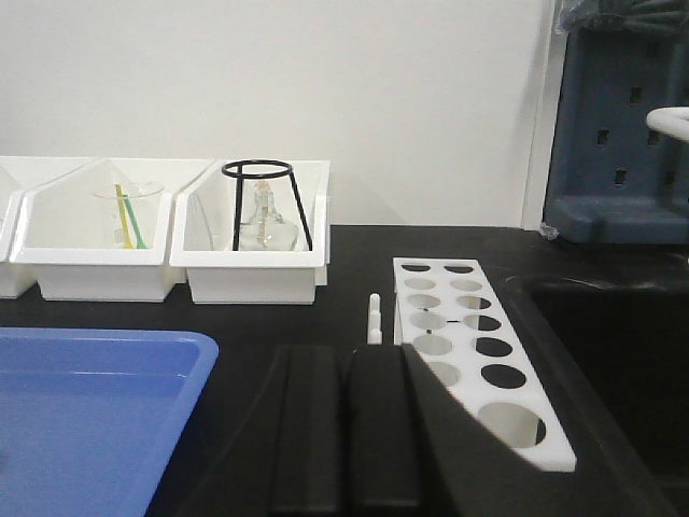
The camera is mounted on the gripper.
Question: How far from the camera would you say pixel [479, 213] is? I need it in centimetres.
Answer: 80.5cm.

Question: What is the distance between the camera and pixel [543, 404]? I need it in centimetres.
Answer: 26.7cm.

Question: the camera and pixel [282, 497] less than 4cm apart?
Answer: No.

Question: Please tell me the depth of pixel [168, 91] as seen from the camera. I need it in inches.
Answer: 29.8in.

